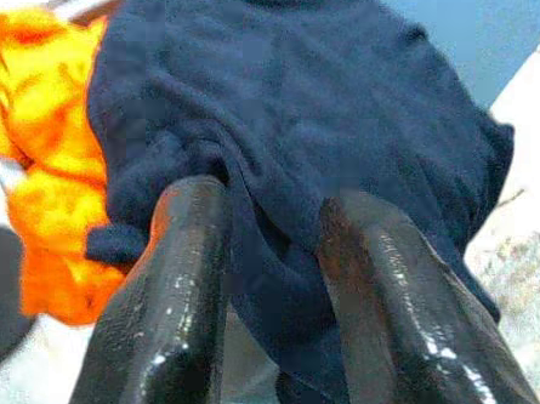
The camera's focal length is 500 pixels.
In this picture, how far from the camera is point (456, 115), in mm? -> 321
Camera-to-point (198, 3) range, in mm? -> 330
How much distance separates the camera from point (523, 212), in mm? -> 1064
